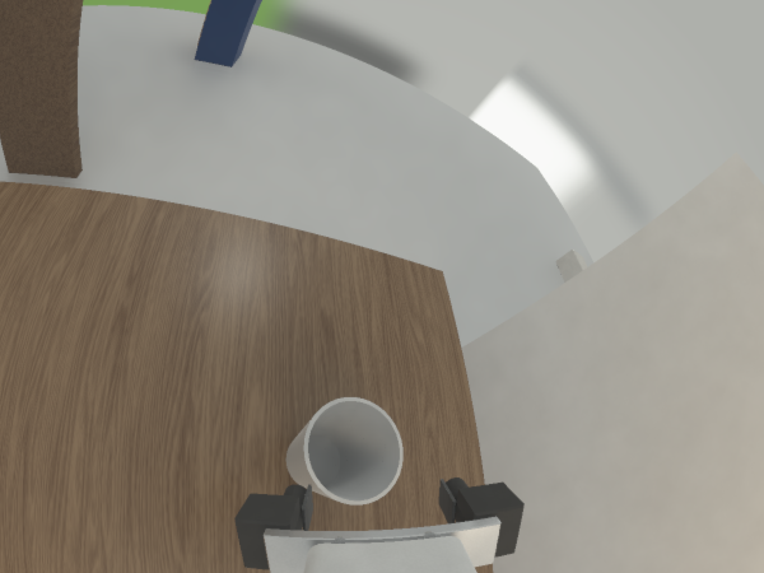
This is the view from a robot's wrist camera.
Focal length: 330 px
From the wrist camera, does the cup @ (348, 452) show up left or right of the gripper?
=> From the hand's current position, the cup @ (348, 452) is to the left.
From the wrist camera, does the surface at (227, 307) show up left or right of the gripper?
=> From the hand's current position, the surface at (227, 307) is to the left.
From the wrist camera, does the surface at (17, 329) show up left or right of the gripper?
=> From the hand's current position, the surface at (17, 329) is to the left.
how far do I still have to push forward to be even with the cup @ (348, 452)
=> The axial distance from the jaws to the cup @ (348, 452) is 12.6 centimeters.
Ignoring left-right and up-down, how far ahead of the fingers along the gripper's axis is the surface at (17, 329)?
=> Ignoring sideways offset, the surface at (17, 329) is ahead of the fingertips along the gripper's axis by 3.3 centimeters.
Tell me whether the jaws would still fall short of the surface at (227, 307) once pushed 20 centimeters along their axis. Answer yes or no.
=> No.
